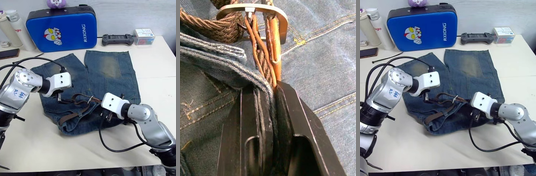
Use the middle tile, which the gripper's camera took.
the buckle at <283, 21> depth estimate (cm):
9.3
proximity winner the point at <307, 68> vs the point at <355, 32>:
point at <307, 68>
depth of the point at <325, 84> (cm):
13.9
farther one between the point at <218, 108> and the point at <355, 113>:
point at <355, 113>
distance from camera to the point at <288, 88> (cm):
7.8
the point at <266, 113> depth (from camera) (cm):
6.6
